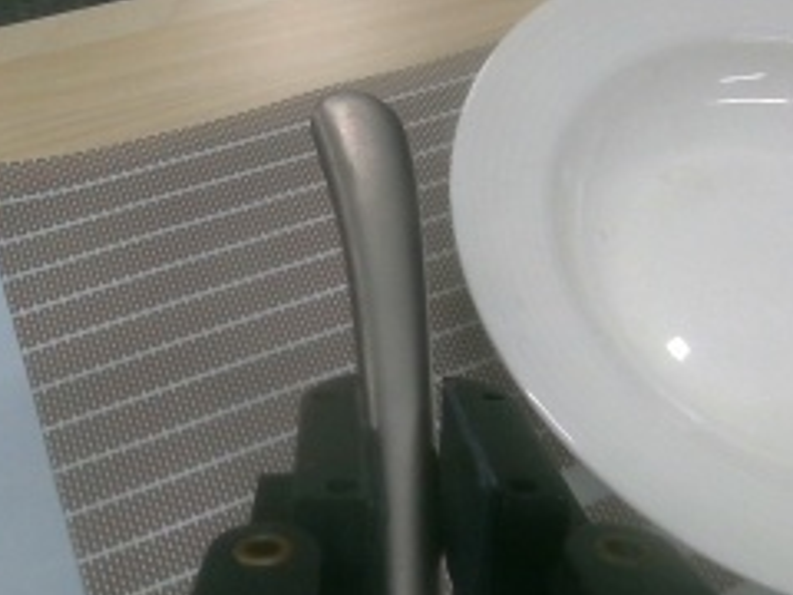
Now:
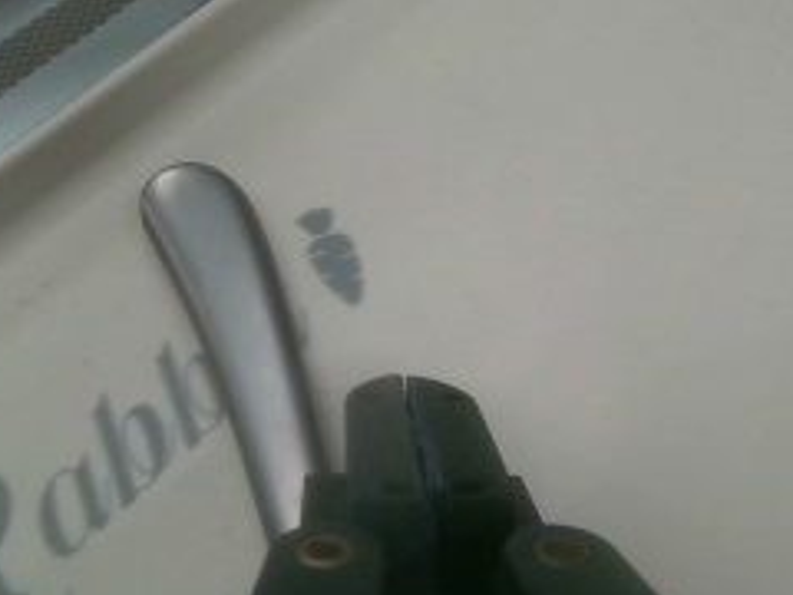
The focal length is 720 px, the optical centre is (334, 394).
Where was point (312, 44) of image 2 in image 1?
out of view
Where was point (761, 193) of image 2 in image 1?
out of view
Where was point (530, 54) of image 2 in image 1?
out of view
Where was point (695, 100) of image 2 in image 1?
out of view
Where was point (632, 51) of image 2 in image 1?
out of view
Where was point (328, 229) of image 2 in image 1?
out of view
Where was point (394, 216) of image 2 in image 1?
out of view
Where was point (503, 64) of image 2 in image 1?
out of view
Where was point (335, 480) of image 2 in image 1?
on the gripper
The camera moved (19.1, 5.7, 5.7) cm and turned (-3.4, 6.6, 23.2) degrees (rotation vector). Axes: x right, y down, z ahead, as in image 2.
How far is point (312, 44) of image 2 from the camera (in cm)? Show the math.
In image 1: out of view, so can't triangulate
Depth by eye ≈ 14.2 cm
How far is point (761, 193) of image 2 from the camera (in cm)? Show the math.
In image 1: out of view, so can't triangulate
Depth by eye ≈ 13.4 cm
